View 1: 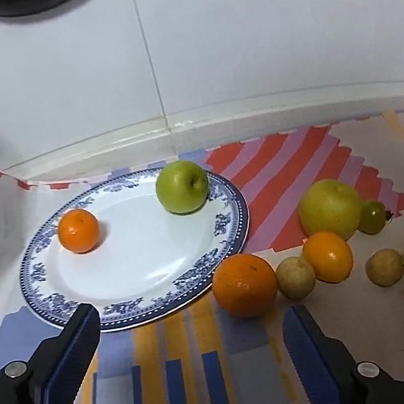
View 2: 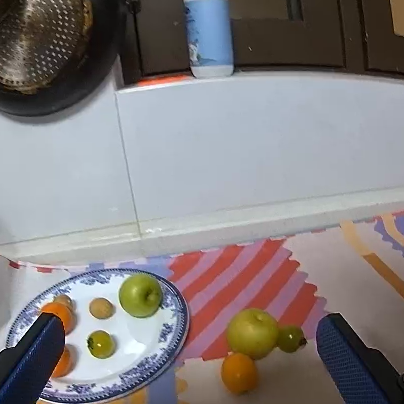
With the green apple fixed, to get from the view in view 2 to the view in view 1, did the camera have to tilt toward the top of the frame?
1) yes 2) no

2

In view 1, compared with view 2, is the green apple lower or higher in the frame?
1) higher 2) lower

1

